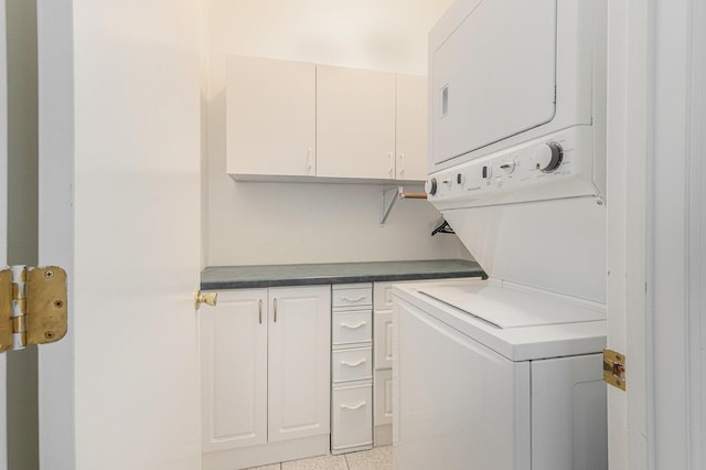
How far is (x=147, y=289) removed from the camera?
2.17ft

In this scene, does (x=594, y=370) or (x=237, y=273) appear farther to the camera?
(x=237, y=273)

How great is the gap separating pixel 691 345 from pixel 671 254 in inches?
4.5

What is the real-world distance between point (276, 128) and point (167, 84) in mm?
1372

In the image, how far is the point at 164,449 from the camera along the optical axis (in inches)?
30.2

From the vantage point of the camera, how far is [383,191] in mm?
2682

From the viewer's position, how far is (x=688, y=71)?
1.37 feet

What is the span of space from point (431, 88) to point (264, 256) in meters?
1.60

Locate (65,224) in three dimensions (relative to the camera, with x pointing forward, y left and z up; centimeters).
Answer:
(41, 35, 1)

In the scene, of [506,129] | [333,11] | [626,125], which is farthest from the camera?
[333,11]

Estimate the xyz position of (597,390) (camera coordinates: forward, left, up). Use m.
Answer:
(0.77, -0.56, -0.35)

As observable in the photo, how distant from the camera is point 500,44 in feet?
3.52

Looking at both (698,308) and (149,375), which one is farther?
(149,375)

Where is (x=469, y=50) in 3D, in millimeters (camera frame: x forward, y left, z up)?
(1233, -422, 671)

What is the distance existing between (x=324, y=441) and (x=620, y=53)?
2154 mm

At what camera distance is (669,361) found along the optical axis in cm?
44

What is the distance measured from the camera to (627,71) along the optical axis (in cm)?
49

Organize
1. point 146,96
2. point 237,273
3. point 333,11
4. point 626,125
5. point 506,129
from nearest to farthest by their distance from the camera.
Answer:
point 626,125, point 146,96, point 506,129, point 237,273, point 333,11

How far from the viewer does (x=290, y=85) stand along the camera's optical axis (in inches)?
84.0

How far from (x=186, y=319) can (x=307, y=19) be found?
2.39m

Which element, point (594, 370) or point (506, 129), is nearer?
point (594, 370)

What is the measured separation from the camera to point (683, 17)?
0.42 meters

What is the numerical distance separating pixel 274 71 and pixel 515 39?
1525 mm
